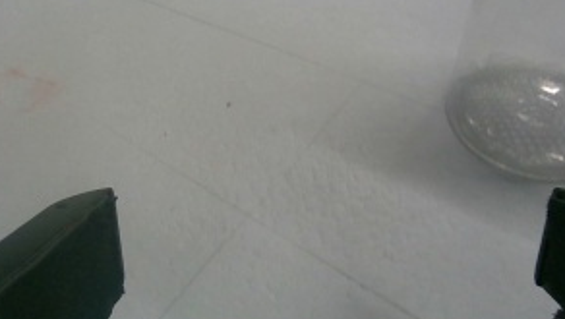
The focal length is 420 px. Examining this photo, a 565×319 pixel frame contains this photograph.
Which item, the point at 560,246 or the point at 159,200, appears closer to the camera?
the point at 560,246

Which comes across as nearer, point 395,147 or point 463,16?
point 395,147

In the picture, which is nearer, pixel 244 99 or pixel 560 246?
pixel 560 246

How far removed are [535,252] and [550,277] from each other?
0.244ft

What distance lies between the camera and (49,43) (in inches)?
10.69

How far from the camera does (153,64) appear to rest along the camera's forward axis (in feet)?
0.802

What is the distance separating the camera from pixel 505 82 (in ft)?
0.656

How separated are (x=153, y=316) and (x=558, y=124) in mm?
186

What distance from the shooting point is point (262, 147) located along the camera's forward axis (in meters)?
0.196

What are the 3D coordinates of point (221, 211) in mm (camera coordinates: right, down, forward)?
(-26, 22, 177)

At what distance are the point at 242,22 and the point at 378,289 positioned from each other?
0.181 m

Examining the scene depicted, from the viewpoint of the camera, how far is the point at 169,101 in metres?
0.223

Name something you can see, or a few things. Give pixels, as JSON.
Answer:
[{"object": "jar", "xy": [556, 62]}]

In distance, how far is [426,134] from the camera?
188 millimetres

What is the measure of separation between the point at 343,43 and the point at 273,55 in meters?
0.039

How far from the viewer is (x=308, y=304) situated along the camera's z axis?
0.487 ft

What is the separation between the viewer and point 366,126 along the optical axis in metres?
0.195

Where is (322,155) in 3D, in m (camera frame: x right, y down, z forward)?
(0.018, -0.002, 0.188)
